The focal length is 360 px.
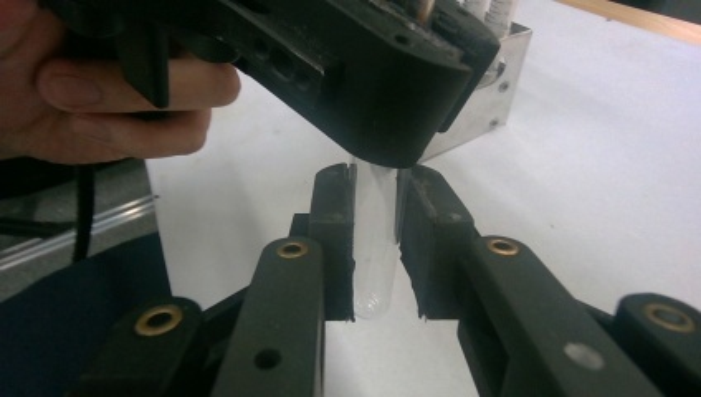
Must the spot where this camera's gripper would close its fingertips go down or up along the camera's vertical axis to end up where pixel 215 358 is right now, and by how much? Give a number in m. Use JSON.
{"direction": "down", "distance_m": 0.020}

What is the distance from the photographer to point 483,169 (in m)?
0.25

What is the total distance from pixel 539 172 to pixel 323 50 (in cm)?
22.3

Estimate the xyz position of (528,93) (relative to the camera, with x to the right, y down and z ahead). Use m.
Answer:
(0.154, -0.091, 0.309)

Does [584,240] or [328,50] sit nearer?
[328,50]

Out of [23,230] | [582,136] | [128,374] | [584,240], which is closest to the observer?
[128,374]

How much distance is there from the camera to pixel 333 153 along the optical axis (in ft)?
0.91

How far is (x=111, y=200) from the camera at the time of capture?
3.840 feet

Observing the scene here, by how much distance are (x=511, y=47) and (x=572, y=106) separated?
0.10 meters

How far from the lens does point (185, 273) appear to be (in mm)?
212

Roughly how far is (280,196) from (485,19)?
180mm

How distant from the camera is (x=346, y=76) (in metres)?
0.07

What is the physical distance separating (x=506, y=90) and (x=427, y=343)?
186mm

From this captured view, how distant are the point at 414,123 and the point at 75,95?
0.12 meters

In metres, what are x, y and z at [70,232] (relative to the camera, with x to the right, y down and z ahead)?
(-0.882, 0.108, 1.124)

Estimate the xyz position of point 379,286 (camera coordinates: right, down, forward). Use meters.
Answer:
(0.008, 0.025, 0.100)

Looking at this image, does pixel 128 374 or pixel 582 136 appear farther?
pixel 582 136

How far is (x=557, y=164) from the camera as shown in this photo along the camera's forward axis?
0.809 feet

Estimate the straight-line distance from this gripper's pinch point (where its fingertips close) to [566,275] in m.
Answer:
0.14

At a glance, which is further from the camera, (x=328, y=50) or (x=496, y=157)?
(x=496, y=157)

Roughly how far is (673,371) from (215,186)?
0.849ft

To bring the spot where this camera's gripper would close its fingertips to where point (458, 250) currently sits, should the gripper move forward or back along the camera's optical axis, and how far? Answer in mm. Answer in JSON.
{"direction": "back", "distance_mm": 36}

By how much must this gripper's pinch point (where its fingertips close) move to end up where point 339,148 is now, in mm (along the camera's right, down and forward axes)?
(-17, -46, 169)

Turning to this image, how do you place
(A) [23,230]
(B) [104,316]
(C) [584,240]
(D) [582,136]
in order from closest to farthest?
(C) [584,240]
(B) [104,316]
(D) [582,136]
(A) [23,230]

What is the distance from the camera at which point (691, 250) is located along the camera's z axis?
0.19 m

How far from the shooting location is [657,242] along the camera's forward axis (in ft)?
0.65

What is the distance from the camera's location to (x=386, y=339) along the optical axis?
0.17 metres
